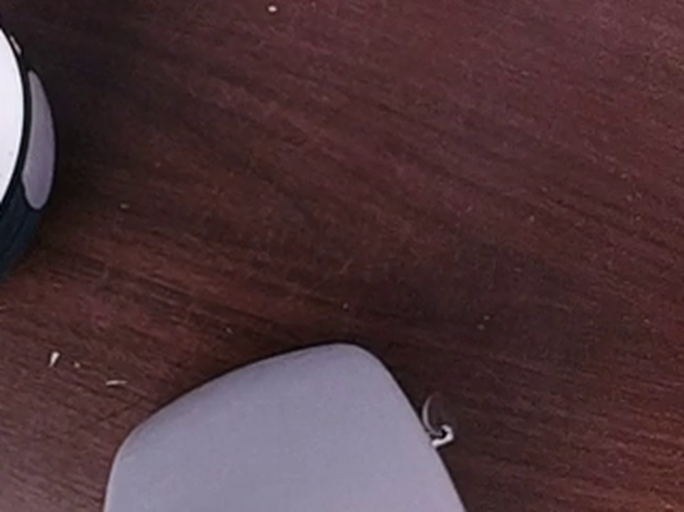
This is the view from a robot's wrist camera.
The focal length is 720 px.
the point at x=51, y=26 depth: 254 mm
the point at x=661, y=430 depth: 247 mm
the point at x=11, y=301 depth: 234 mm
the point at x=206, y=379 depth: 235 mm
the point at x=153, y=53 depth: 255 mm
the point at x=646, y=134 depth: 268 mm
range the point at x=646, y=134 to the point at x=206, y=379: 193 mm
